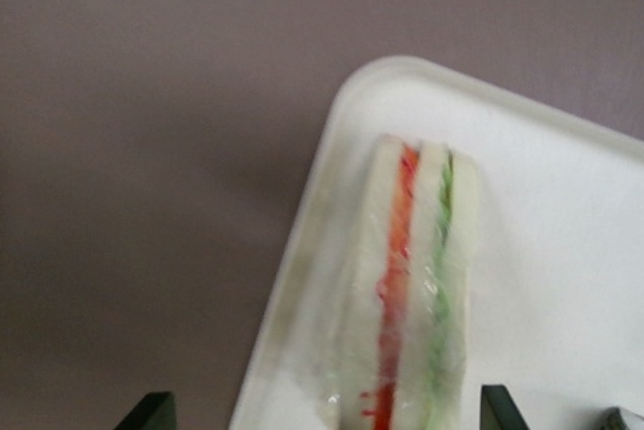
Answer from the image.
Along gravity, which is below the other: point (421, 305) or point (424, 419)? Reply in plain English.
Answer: Point (421, 305) is lower.
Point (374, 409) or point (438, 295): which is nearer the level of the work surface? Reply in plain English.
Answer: Point (438, 295) is lower.
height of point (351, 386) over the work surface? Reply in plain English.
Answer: Its height is 0.073 m.
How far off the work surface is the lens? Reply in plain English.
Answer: The camera is at 0.266 m.
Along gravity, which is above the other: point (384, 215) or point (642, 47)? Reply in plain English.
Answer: It's point (384, 215).
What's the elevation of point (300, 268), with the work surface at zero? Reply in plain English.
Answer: Its height is 0.000 m.
